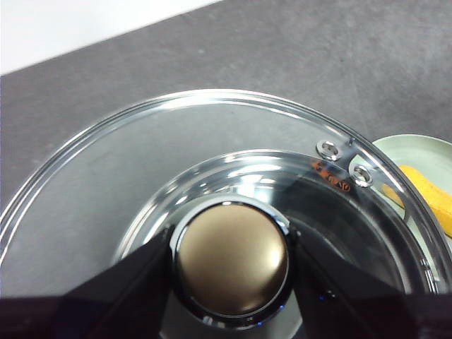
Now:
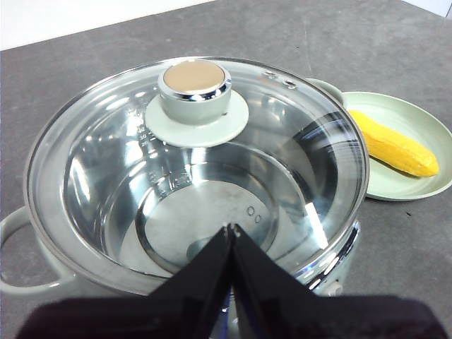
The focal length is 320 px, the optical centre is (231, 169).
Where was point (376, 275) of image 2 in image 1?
out of view
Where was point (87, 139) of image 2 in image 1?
hidden
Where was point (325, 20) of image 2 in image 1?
[371, 21]
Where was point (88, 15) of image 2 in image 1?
[114, 22]
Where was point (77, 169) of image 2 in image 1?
hidden
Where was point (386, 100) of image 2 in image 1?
[441, 145]
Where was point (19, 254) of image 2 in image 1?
hidden
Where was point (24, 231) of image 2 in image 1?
hidden
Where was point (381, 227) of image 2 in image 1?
hidden
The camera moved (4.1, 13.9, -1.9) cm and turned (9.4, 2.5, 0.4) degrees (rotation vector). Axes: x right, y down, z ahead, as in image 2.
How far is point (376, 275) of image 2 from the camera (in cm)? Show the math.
Match in image 1: out of view, so can't triangulate
Depth ~ 31.6 cm
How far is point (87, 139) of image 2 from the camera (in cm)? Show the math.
Match in image 1: hidden, so can't triangulate
Depth ~ 27.3 cm
